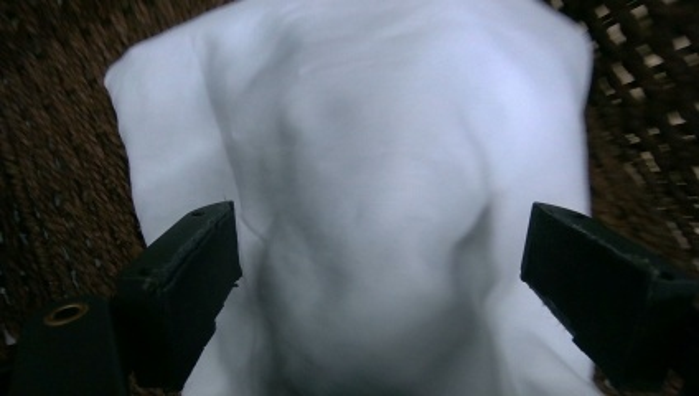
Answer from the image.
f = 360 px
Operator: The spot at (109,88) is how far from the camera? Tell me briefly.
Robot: Approximately 6.8 in.
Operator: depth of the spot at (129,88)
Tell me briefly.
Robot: The spot at (129,88) sits about 6.7 in away.
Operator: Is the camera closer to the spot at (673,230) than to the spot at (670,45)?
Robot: no
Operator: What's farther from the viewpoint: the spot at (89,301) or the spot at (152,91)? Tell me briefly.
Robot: My answer is the spot at (152,91).
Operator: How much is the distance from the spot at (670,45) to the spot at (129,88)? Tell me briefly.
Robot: It comes to 8.7 in.
